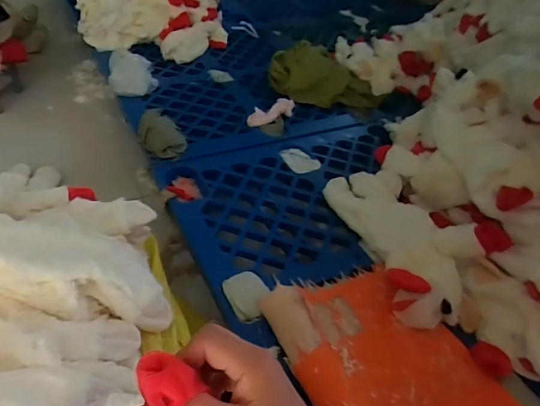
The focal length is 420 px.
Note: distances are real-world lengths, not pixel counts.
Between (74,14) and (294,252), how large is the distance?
6.375ft

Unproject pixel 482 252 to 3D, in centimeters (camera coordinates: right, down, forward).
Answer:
(54.2, 12.6, 107.7)

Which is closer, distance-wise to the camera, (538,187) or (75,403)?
(75,403)

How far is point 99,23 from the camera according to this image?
2.037m

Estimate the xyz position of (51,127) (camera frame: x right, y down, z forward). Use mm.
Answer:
(-907, -312, 1753)

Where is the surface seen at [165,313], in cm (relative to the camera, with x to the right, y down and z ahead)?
(-20.2, 21.5, 82.0)

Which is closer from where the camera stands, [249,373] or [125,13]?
[249,373]

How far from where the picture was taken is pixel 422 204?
4.470 ft

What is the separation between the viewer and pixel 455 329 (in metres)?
0.988

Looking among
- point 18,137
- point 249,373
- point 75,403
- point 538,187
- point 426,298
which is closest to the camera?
point 249,373

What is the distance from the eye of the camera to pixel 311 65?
72.73 inches

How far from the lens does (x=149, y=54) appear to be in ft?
6.845

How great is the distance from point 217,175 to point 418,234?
0.653 metres

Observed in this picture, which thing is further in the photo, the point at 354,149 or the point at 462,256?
the point at 354,149

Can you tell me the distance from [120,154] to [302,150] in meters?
0.703

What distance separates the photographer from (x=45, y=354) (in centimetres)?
62.7

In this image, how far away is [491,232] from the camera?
3.623ft

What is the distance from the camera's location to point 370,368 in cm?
88.6

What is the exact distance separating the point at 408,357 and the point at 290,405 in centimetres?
69.7

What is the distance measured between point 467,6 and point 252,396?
259.6 cm

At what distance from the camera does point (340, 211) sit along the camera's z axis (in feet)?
4.269

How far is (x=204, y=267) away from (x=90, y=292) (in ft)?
1.207

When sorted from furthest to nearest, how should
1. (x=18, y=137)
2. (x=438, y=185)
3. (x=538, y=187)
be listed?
(x=18, y=137)
(x=438, y=185)
(x=538, y=187)
